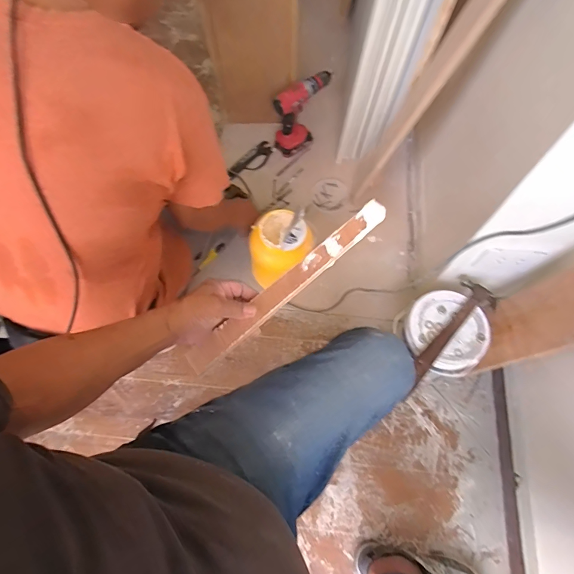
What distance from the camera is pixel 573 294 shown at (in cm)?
69.3

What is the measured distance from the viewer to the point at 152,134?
52.9cm

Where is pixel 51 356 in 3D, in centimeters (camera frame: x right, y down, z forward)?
(-27.0, 8.0, 43.7)

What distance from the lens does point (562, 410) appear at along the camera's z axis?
786mm

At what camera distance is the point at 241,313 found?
555 millimetres

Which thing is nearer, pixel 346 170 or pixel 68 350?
pixel 68 350

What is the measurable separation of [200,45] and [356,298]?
111.1 cm

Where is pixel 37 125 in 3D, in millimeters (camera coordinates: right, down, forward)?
(-308, -199, 469)

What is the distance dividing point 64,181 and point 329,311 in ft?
2.310

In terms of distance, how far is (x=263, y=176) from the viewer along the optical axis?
3.971 feet

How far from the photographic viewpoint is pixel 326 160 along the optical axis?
122.1cm

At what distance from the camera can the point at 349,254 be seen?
3.721 feet

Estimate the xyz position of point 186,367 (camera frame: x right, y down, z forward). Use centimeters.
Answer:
(-26.7, 21.5, 101.2)

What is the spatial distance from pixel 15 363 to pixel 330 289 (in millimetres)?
805

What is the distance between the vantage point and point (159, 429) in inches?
20.36

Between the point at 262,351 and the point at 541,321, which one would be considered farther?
the point at 262,351

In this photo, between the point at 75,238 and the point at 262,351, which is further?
the point at 262,351

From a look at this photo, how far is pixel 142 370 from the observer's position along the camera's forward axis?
1.014 metres

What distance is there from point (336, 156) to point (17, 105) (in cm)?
92.3

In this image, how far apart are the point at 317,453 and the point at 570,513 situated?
60.1cm

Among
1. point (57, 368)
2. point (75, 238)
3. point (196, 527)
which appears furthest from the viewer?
point (75, 238)

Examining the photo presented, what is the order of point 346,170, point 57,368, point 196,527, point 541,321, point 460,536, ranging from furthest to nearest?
1. point 346,170
2. point 460,536
3. point 541,321
4. point 57,368
5. point 196,527

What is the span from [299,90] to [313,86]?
4.2 cm
